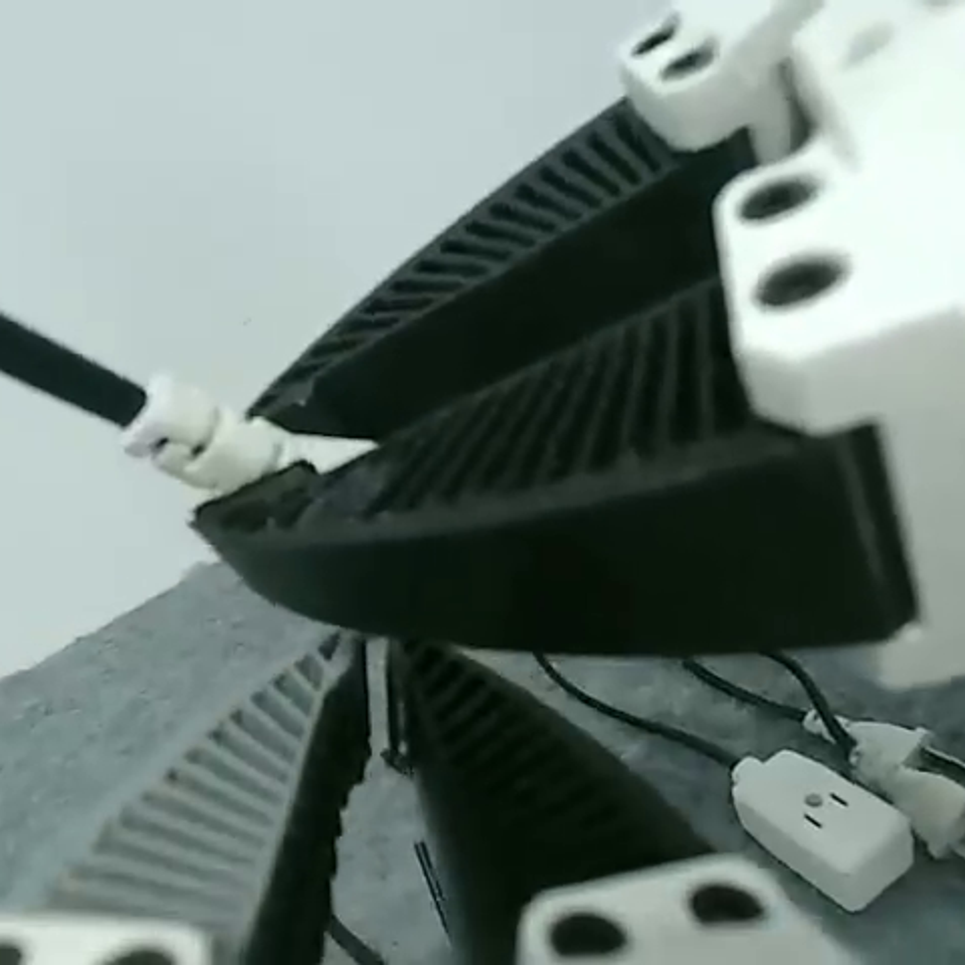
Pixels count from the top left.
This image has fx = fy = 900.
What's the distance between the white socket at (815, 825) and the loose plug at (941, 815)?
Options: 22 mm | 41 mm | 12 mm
41 mm
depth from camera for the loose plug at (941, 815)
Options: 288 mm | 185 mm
288 mm
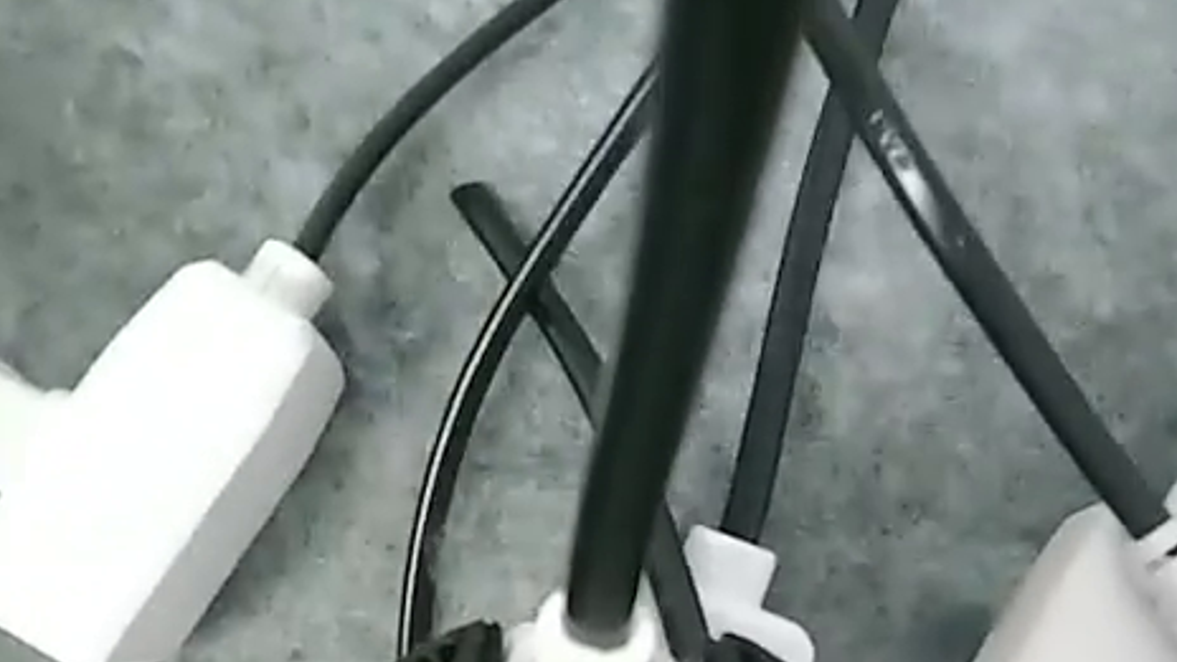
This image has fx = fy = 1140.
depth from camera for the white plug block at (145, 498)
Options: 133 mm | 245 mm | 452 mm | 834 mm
133 mm
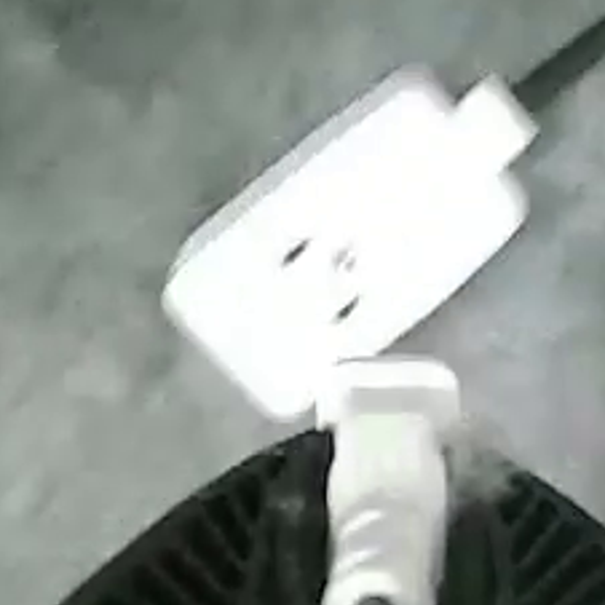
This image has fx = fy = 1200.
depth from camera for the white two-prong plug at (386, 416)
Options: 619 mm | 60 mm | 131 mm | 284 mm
131 mm
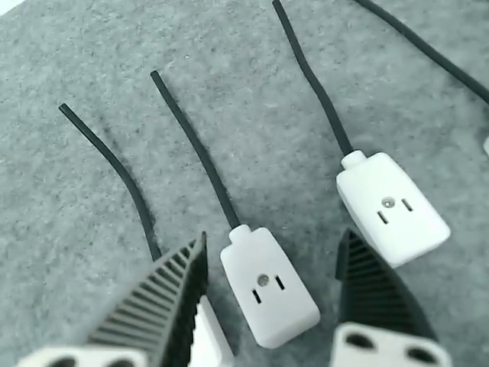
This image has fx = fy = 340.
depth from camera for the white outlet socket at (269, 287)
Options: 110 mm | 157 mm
157 mm
